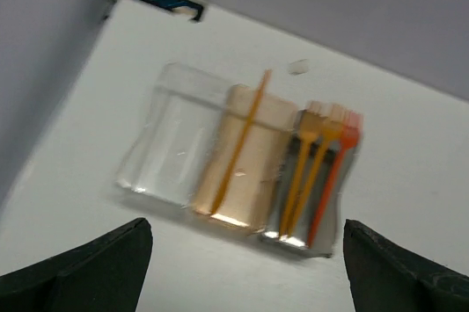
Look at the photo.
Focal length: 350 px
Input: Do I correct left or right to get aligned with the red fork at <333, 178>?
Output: right
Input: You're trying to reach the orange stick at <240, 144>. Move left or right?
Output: left
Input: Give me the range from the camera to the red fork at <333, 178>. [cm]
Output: about 42.0 cm
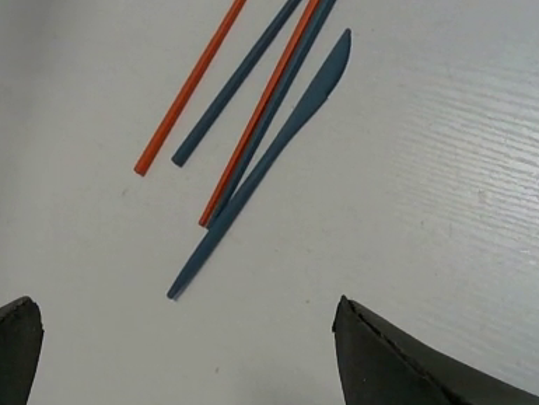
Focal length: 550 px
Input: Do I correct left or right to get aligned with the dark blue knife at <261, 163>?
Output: right
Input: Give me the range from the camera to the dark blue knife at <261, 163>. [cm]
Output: about 31.9 cm
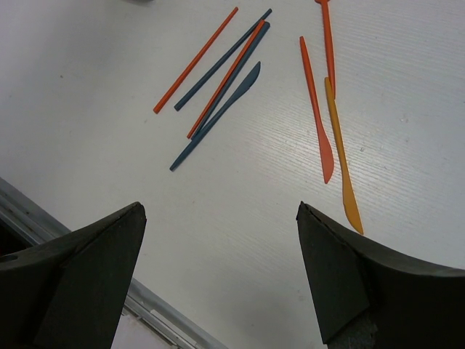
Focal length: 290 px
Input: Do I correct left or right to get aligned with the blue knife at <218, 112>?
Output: left
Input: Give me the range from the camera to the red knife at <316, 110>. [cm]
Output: about 34.6 cm
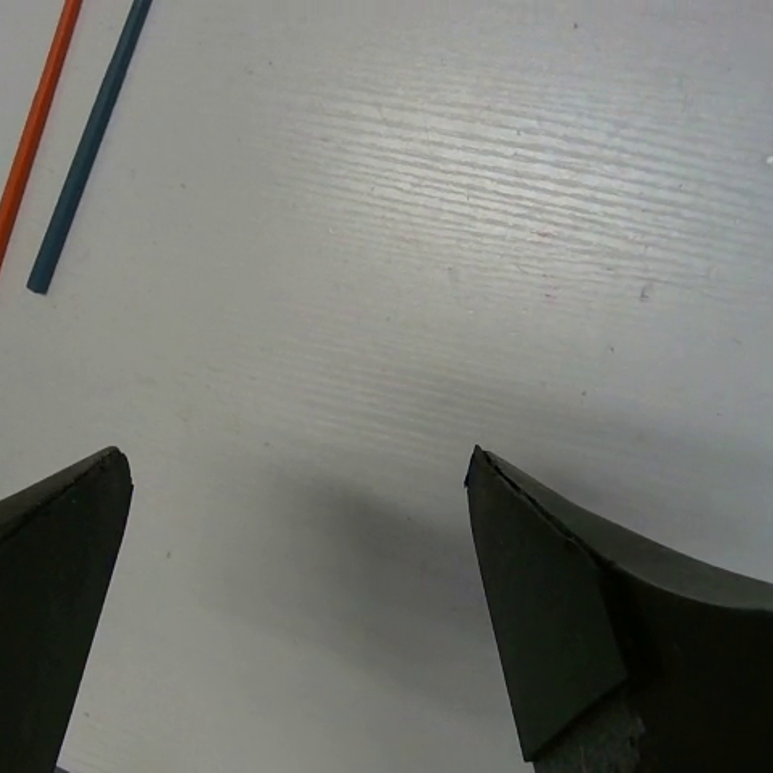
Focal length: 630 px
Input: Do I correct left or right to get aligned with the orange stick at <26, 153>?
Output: left
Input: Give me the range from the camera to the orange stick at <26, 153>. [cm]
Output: about 27.6 cm
